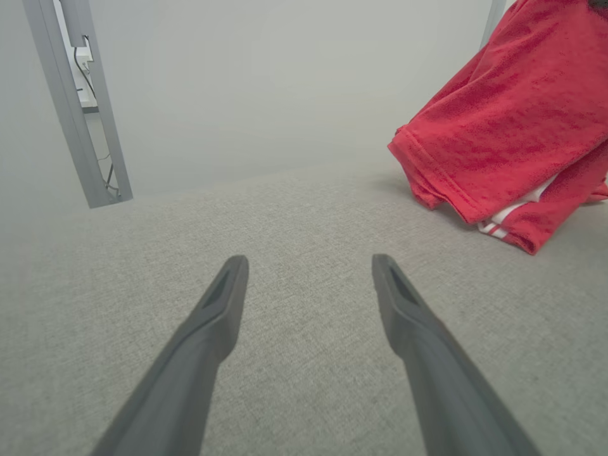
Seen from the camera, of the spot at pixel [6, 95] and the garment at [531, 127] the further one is the spot at pixel [6, 95].
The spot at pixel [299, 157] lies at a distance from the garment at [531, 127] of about 52.9 cm.
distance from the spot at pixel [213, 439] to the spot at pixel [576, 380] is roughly 17.5 cm
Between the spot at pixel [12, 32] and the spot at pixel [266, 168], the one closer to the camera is the spot at pixel [12, 32].
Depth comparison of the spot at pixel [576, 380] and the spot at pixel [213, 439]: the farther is the spot at pixel [576, 380].
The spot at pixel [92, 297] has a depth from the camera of 18.4 cm.
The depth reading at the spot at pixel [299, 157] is 72.8 cm.
